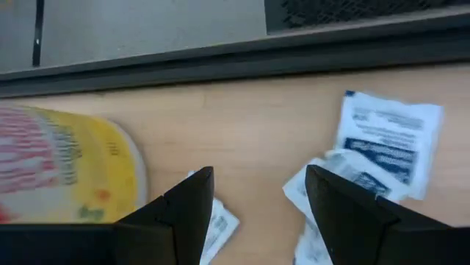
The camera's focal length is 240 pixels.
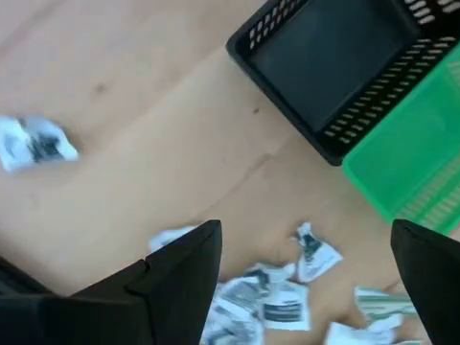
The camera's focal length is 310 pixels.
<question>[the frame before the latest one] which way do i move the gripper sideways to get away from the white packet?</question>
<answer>left</answer>
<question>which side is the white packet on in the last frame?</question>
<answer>left</answer>
